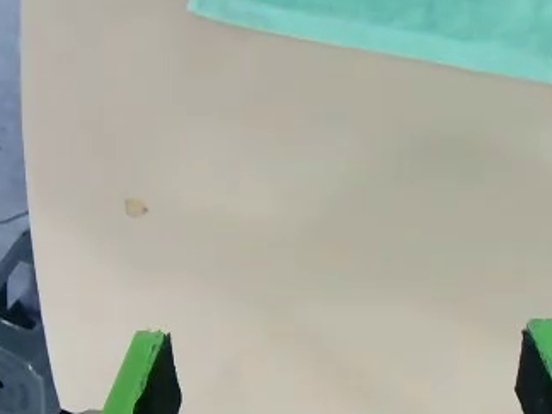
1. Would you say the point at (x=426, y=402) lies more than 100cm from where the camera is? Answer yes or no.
No.
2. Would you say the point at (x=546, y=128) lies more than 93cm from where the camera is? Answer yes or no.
No.
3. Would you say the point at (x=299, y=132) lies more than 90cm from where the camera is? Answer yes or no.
No.
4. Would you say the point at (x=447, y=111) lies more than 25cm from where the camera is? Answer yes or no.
Yes.
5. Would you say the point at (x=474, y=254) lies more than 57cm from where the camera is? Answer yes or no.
No.
